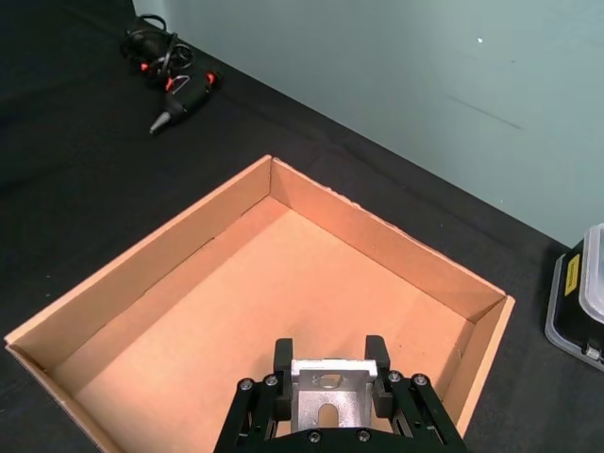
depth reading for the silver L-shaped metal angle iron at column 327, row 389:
5.8 inches
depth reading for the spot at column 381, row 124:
27.2 inches
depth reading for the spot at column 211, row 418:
7.8 inches
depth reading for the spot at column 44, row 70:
15.8 inches
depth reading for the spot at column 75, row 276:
9.7 inches
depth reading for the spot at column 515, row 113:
21.0 inches
